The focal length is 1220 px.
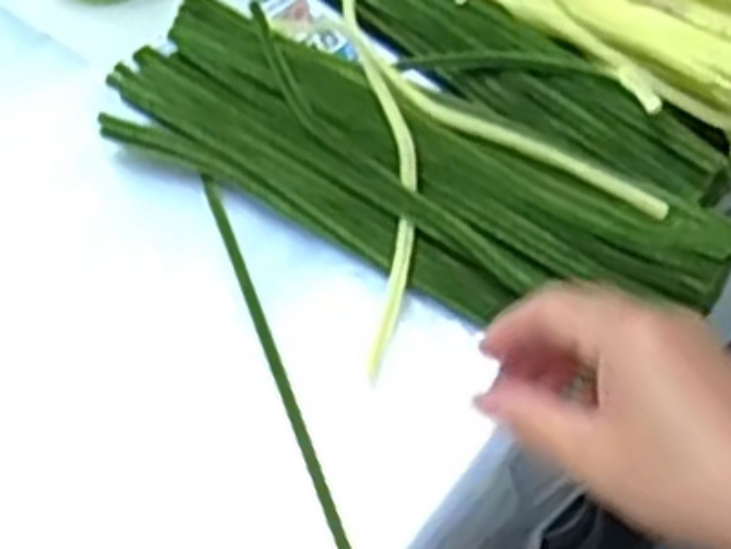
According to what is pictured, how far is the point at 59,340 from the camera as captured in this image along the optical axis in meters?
0.64

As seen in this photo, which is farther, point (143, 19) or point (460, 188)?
point (143, 19)

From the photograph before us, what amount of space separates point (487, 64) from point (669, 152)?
0.354 ft

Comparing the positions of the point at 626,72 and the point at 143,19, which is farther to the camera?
the point at 143,19

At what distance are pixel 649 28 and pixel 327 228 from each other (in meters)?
0.19

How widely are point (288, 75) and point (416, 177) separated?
0.276 ft

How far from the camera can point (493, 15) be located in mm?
646

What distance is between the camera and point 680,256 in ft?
1.74

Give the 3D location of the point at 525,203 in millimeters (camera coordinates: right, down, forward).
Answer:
(74, -33, 562)

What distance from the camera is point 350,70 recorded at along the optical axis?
1.959ft

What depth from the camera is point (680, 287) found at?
1.734 ft

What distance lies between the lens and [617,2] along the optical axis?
0.60 metres

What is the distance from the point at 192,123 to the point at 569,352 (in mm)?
268

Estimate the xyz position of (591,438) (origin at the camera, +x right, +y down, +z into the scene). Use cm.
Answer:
(7.2, 5.2, 38.4)

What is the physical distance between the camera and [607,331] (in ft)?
1.27

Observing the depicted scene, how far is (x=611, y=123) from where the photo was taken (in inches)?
23.23

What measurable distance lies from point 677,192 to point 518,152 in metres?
0.08

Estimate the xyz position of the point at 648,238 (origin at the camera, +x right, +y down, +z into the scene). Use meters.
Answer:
(0.125, -0.016, 0.536)

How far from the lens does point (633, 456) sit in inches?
14.82

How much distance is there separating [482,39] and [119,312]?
23.7 centimetres
